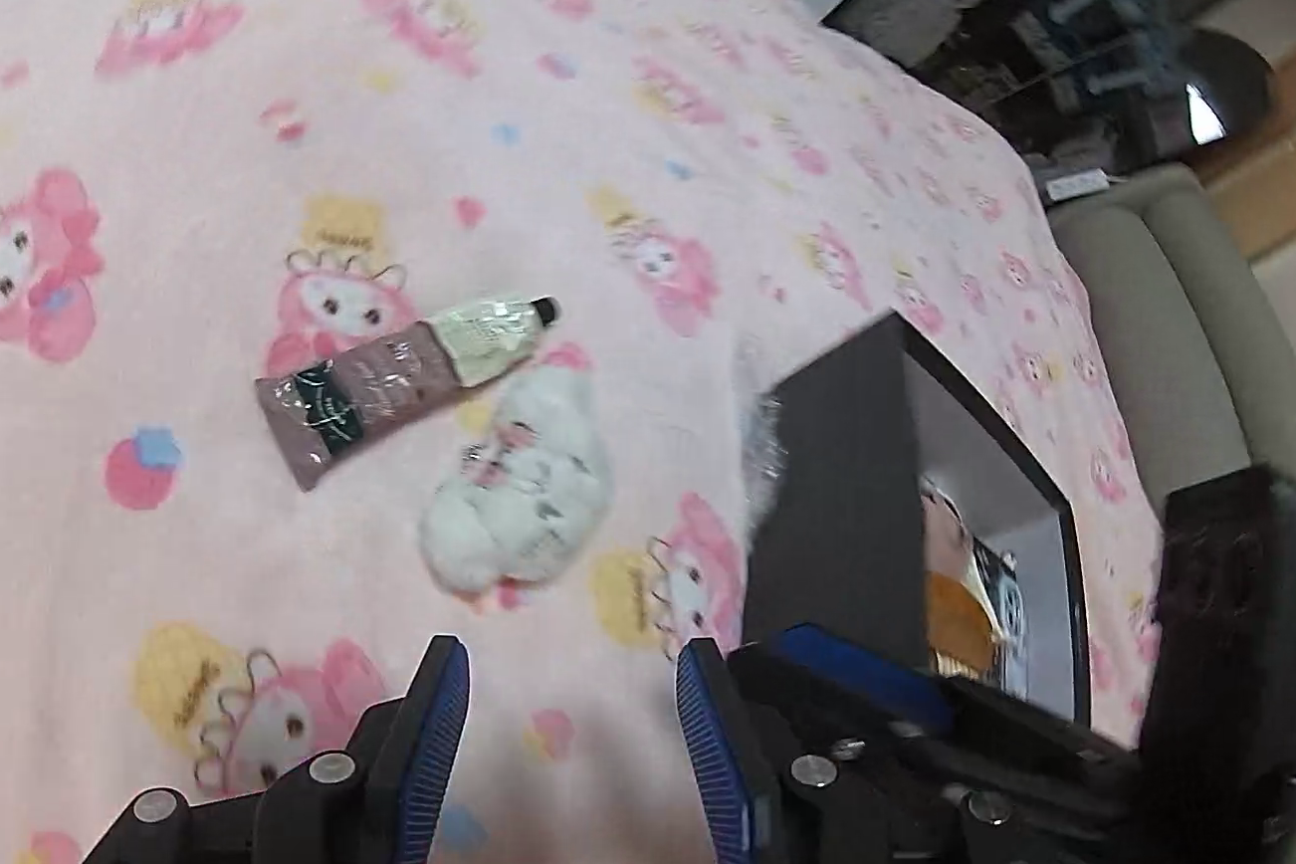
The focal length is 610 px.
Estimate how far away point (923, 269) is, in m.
0.576
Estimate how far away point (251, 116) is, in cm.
22.4
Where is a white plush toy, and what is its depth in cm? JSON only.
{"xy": [521, 497], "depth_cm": 23.2}
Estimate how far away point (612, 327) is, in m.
0.312
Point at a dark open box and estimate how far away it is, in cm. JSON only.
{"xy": [849, 487], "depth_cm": 27.8}
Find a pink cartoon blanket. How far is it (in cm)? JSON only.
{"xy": [172, 148], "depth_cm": 20.2}
